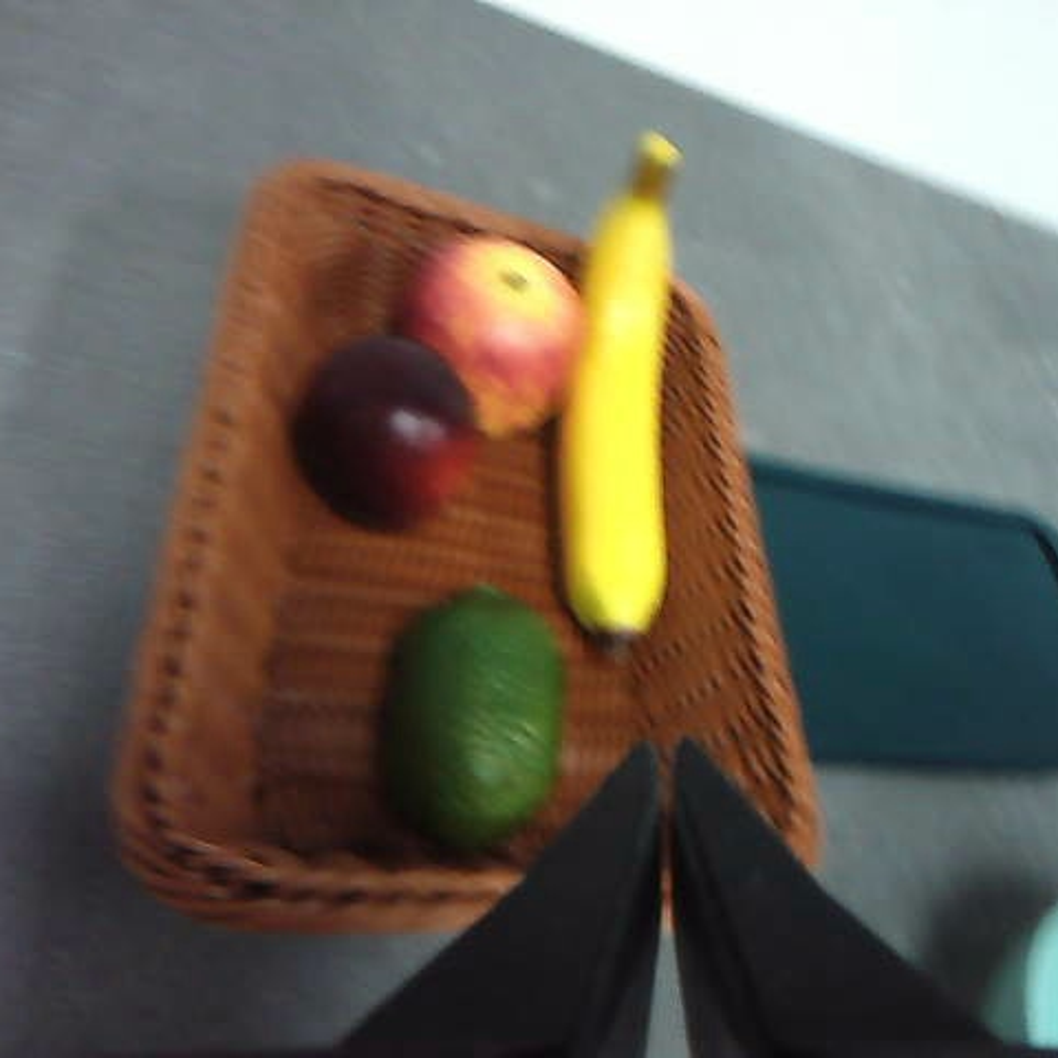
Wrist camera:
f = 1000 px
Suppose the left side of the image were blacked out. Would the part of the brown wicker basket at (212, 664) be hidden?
Yes.

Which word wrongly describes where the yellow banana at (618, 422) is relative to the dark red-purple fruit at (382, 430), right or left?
Left.

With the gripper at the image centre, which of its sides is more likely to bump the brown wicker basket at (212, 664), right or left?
Left.

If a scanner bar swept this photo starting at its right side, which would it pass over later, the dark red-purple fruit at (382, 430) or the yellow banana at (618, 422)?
The dark red-purple fruit.

